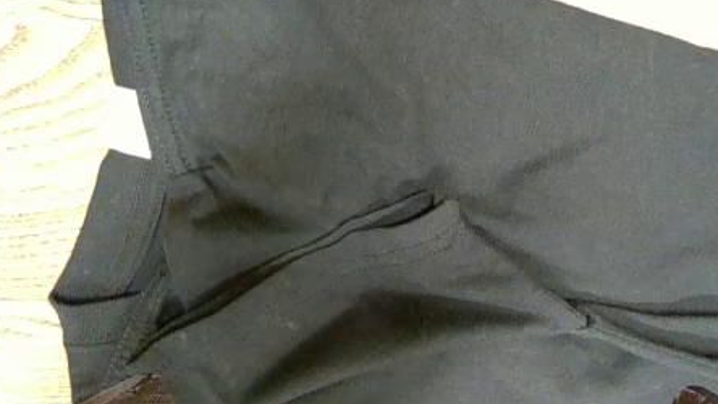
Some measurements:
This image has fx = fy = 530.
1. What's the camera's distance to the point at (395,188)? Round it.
10 in.
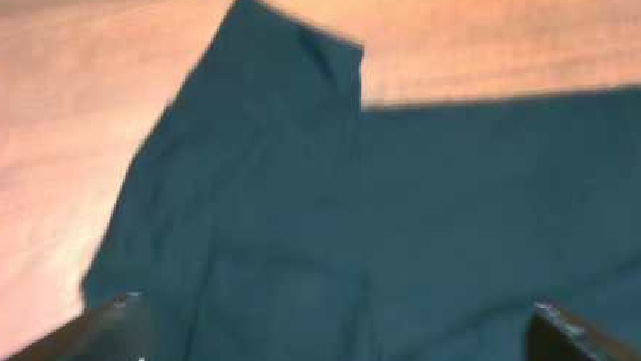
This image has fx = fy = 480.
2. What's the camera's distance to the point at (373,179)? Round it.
19 in.
